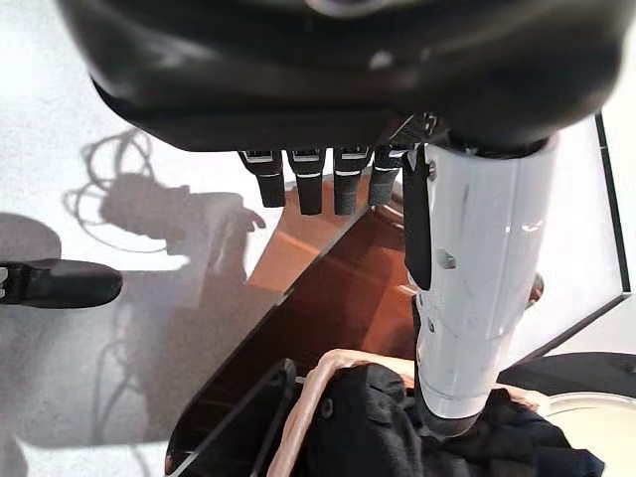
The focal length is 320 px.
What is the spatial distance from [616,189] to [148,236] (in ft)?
4.74

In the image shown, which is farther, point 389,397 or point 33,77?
point 33,77

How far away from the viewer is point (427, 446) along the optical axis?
17.8cm

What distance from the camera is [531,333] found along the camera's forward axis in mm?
958

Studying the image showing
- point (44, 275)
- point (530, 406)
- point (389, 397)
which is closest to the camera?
point (389, 397)

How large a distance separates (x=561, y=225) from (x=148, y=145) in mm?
1172

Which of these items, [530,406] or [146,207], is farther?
[146,207]

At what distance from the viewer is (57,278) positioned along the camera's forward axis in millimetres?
398

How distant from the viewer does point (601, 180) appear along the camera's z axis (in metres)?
1.15

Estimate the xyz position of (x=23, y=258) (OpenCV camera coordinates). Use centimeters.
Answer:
(-38.7, 3.3, 40.8)

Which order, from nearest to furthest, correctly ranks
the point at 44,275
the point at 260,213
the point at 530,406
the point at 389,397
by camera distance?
the point at 389,397
the point at 530,406
the point at 44,275
the point at 260,213

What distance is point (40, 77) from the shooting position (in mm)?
420

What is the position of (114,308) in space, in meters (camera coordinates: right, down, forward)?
(-0.295, 0.106, 0.448)

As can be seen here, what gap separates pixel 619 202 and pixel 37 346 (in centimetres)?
159.9

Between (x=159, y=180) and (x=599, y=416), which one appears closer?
(x=599, y=416)

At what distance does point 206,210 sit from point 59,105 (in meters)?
0.23

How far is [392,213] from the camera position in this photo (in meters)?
0.28

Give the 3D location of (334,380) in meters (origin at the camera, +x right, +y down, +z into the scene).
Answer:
(0.004, 0.086, 0.188)

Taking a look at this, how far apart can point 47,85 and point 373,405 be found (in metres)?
0.55

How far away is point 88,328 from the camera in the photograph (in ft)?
1.43

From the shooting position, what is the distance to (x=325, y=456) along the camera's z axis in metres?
0.17

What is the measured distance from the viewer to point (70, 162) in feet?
1.41

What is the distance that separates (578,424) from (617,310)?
1.02 meters
